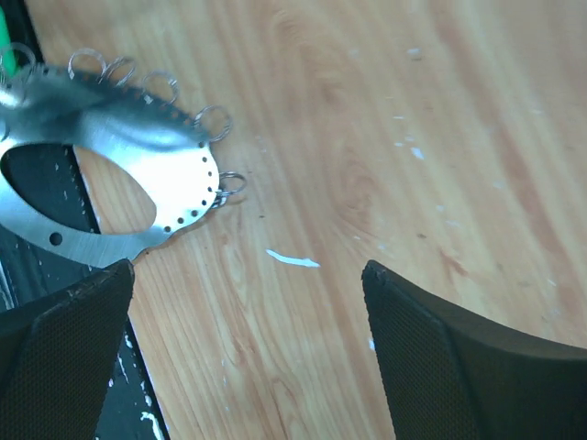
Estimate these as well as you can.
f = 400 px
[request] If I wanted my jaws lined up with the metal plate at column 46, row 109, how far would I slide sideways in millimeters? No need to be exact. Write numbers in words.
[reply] left by one hundred forty millimetres
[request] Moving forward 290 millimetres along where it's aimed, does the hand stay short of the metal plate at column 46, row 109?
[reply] no
